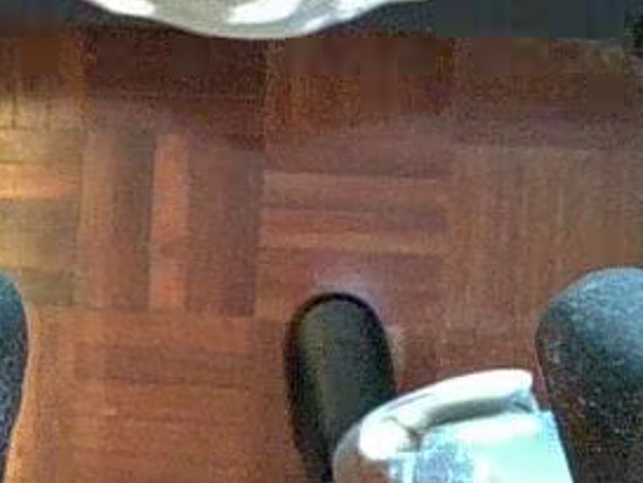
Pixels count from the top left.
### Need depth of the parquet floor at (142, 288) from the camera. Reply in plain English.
The z-distance from the camera to the parquet floor at (142, 288) is 681 millimetres.

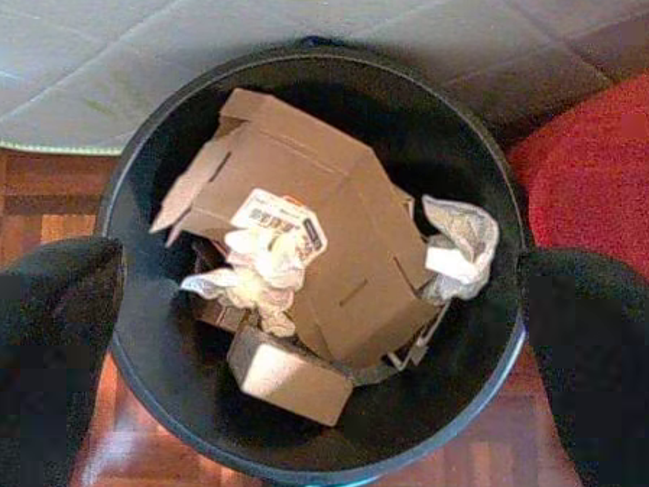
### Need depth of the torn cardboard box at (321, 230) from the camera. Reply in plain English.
The z-distance from the camera to the torn cardboard box at (321, 230) is 507 millimetres.

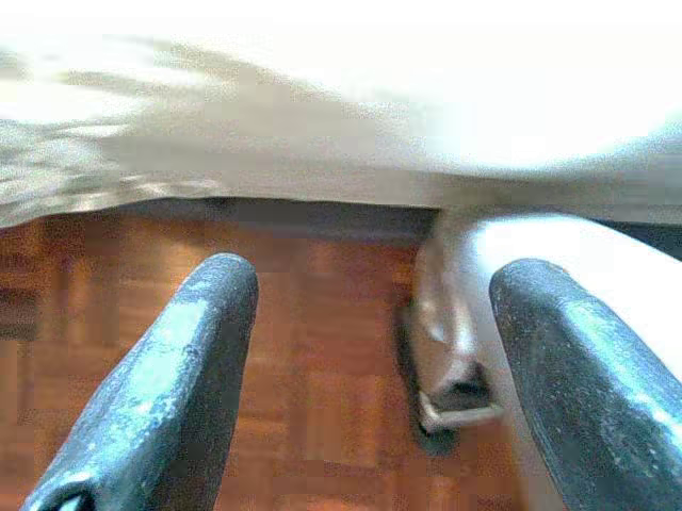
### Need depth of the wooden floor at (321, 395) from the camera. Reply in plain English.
The z-distance from the camera to the wooden floor at (321, 395) is 614 millimetres.

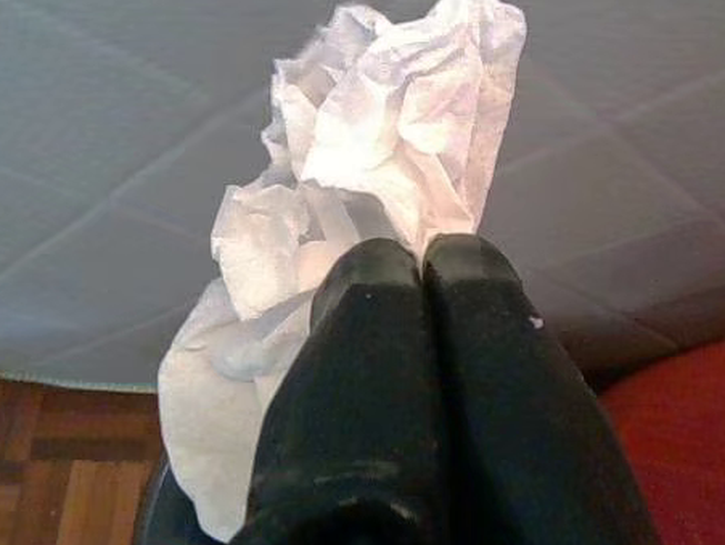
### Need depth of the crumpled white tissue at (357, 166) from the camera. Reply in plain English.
The z-distance from the camera to the crumpled white tissue at (357, 166) is 110 millimetres.

